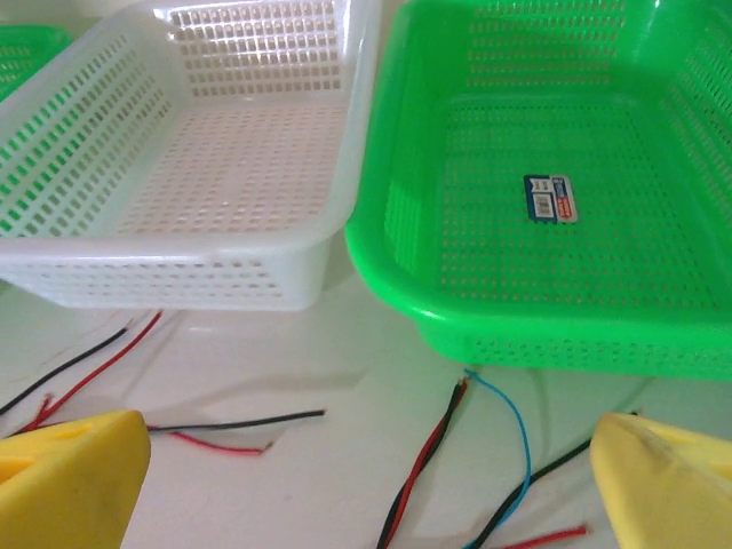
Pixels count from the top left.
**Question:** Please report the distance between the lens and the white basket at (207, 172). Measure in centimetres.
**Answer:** Approximately 41.2 cm.

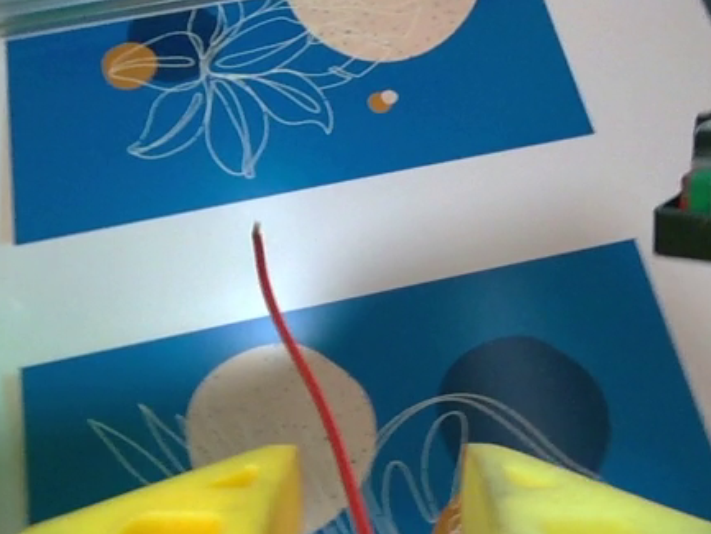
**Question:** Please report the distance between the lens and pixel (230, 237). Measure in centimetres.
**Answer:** Approximately 65.1 cm.

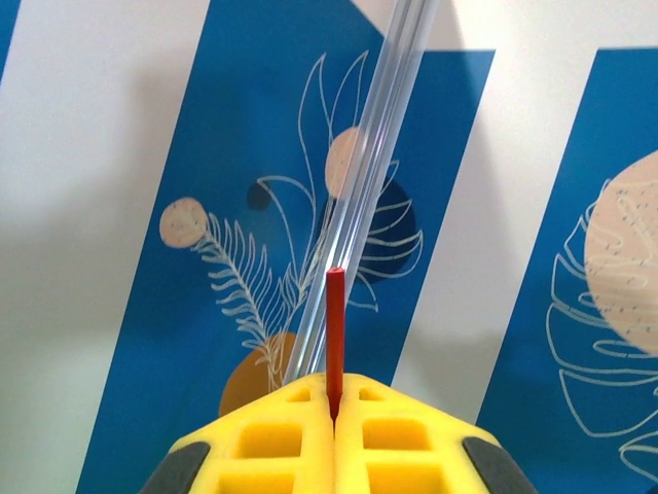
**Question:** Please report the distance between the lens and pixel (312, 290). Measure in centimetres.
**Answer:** Approximately 56.8 cm.

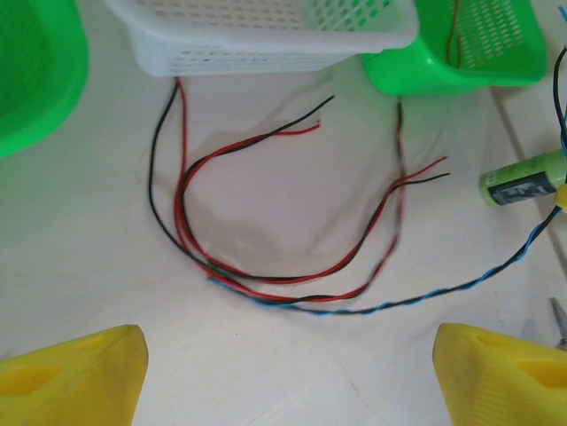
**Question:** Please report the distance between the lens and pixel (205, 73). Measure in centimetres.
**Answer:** Approximately 29.8 cm.

